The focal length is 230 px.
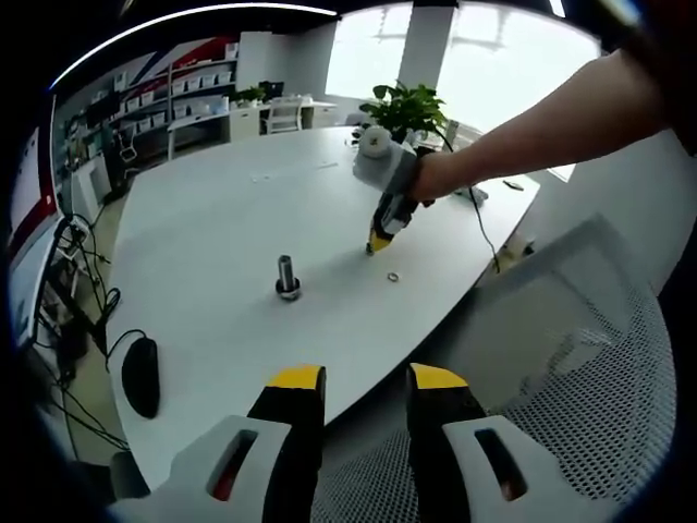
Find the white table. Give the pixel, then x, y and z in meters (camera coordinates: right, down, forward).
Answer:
(218, 240), at (-0.277, -0.049, 0.391)

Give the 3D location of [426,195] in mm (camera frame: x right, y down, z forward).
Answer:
(91, -94, 293)

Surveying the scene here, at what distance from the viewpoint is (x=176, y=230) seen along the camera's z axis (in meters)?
0.393

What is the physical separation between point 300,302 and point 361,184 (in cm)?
44.2

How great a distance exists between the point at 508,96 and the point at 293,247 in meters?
2.952

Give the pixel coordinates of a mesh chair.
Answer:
[577, 360]

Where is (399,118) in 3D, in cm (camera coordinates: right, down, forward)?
(18.7, -69.0, 91.4)

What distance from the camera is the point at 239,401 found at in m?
0.204

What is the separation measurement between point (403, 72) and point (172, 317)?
152.16 inches

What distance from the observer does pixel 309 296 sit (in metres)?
0.334

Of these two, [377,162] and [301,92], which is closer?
[377,162]

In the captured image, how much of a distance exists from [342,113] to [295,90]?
1.728m

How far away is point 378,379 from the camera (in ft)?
0.841

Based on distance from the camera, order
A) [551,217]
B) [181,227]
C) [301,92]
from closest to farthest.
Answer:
[181,227]
[551,217]
[301,92]

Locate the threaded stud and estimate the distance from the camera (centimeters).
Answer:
[286, 274], 29.5 centimeters

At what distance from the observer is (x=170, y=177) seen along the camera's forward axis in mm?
593

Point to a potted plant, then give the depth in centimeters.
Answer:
(410, 106), 88.1 centimeters

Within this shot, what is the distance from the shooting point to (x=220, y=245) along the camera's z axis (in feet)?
1.248

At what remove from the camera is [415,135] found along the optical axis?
987mm

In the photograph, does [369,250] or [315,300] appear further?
[369,250]

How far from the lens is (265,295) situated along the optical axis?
32.0 centimetres

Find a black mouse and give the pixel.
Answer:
[141,373]
